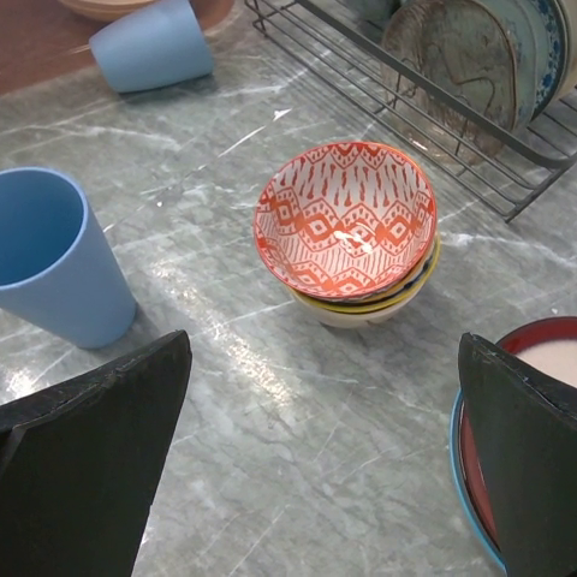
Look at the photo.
moving the gripper right: does that increase its distance from the upright light-blue cup? True or false?
true
For the upright light-blue cup at x=29, y=253 to reach the location of the red-patterned bowl at x=344, y=216, what distances along the camera's left/right, up/down and forward/back are needed? Answer in centimetres.
22 cm right; 3 cm up; 2 cm forward
